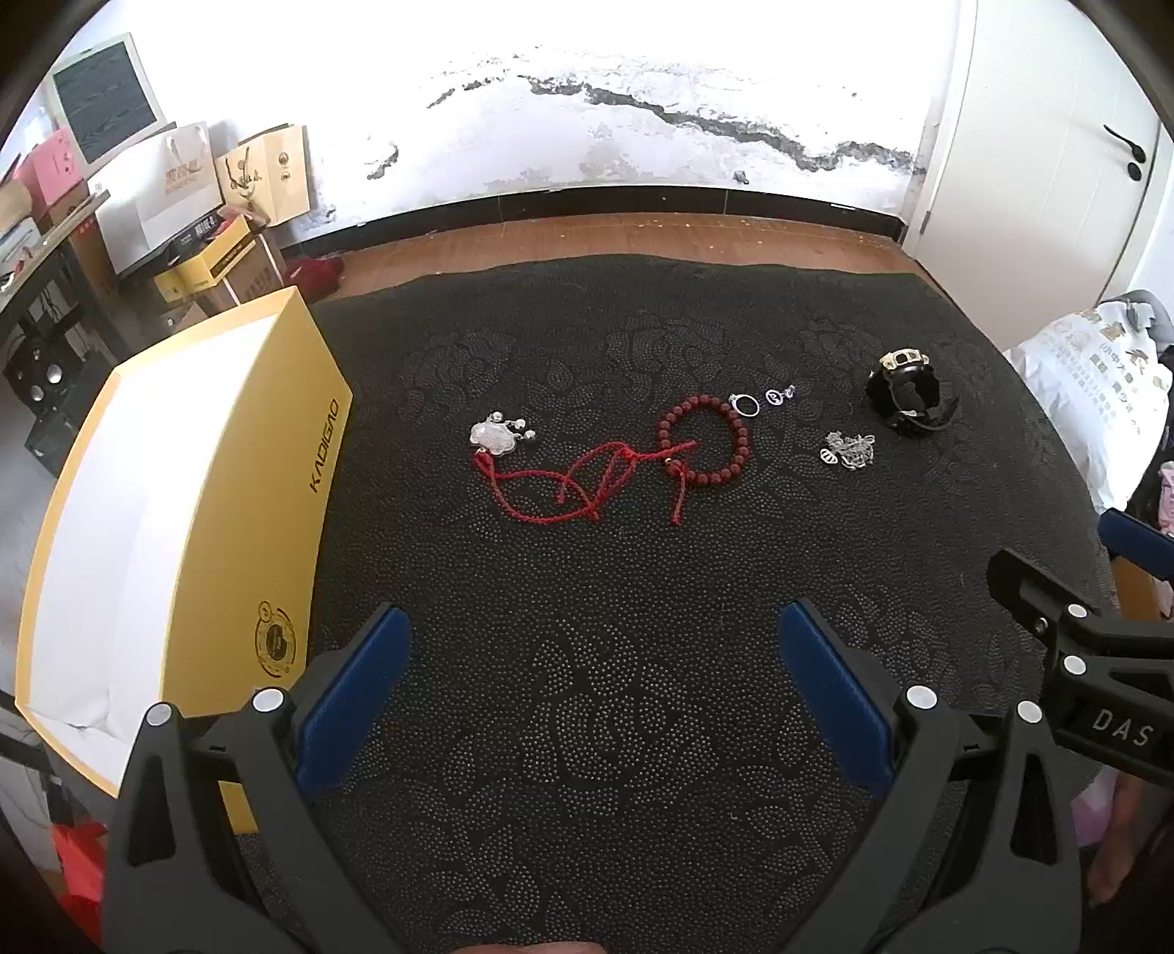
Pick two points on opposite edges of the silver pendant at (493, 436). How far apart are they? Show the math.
Actual span ≈ 3.5 cm
Endpoints: (476, 446), (524, 419)
Span in the image = √((524 - 476)² + (446 - 419)²) = 55 px
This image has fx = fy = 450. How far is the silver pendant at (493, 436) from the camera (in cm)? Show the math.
Distance = focal length · actual span / span in the image = 450 · 3.5 / 55 = 28.6 cm
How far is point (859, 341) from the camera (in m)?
0.341
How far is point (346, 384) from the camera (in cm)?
30.2
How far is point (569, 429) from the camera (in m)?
0.291
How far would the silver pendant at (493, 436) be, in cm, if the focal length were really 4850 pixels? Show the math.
Distance = focal length · actual span / span in the image = 4850 · 3.5 / 55 = 308.6 cm
